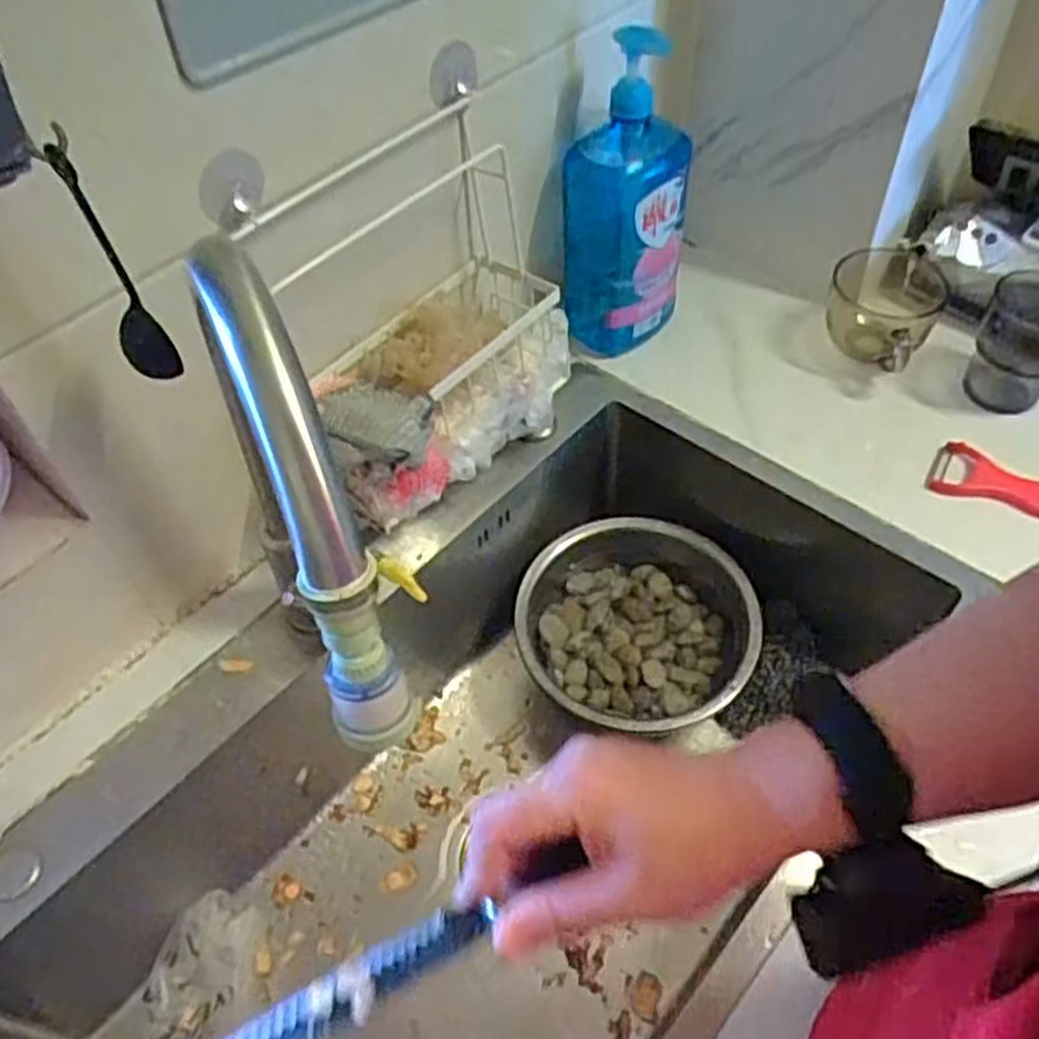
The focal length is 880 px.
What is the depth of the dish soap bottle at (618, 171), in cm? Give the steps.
Edge pixels: (644, 24), (606, 357)
True size across the view: about 31.6 cm
Size in the image = sqrt((644 - 606)^2 + (357 - 24)^2) = 335 px
Depth = focal length * true size / size in the image = 880 * 31.6 / 335 = 83.0 cm
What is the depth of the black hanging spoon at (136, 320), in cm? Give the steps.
Edge pixels: (43, 145), (168, 381)
True size across the view: about 14.3 cm
Size in the image = sqrt((168 - 43)^2 + (381 - 145)^2) = 267 px
Depth = focal length * true size / size in the image = 880 * 14.3 / 267 = 47.1 cm
